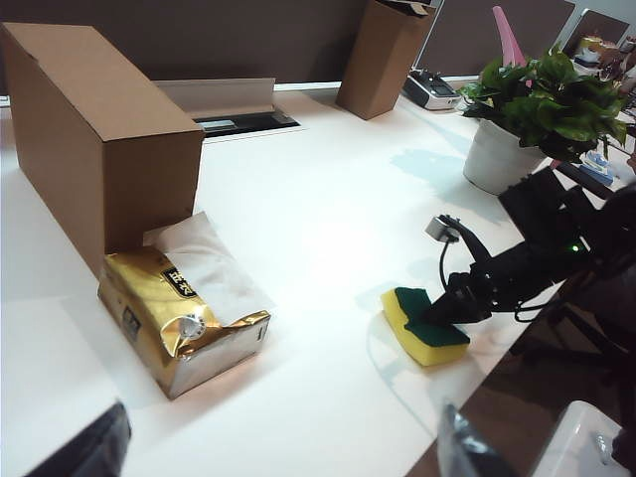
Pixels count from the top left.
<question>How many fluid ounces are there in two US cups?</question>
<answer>There are 16 US fluid ounces in two US cups.</answer>
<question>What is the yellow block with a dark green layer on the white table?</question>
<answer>A sponge</answer>
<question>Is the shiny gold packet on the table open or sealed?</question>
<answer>Open</answer>
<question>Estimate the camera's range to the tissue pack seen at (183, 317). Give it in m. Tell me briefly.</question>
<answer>0.384 m from the camera.</answer>
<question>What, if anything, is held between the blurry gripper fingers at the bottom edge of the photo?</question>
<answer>Nothing is held between those fingers.</answer>
